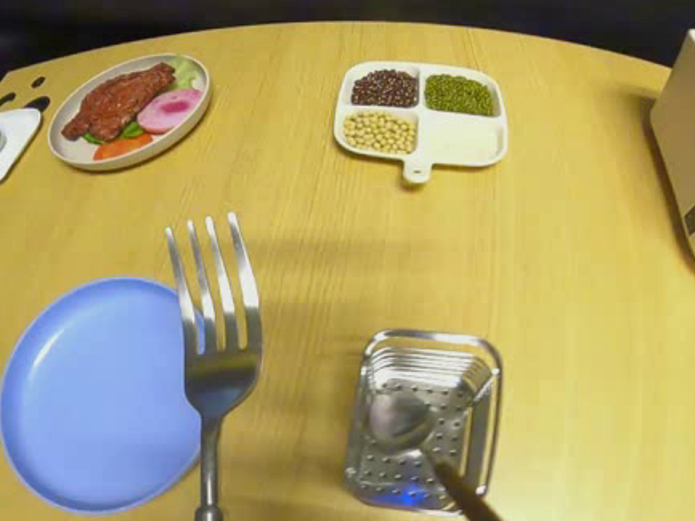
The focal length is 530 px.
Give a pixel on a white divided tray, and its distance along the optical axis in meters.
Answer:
(422, 119), 0.475 meters

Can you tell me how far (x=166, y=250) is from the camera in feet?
1.46

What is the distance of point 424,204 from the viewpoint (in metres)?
0.44

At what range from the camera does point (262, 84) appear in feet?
1.86

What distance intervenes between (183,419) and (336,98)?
394 millimetres

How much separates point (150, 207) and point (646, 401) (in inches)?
18.24

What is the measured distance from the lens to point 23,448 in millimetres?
338

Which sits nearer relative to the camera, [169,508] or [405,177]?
[169,508]

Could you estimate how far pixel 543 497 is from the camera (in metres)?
0.30

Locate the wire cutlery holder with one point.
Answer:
(424, 419)

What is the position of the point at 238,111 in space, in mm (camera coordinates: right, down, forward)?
(-106, -189, 543)

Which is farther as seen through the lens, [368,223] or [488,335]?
[368,223]

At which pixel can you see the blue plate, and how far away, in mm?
[93,396], 366 mm

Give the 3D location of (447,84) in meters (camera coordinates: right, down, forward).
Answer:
(0.108, -0.209, 0.505)

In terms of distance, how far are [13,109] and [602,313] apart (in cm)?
78.1

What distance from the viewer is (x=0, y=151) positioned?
0.57 metres

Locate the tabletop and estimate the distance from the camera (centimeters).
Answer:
[623,464], 30.9 centimeters

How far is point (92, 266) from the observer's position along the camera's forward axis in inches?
17.57

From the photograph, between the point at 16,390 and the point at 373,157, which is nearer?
the point at 16,390

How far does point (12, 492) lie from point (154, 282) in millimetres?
243

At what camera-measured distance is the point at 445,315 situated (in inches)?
15.09
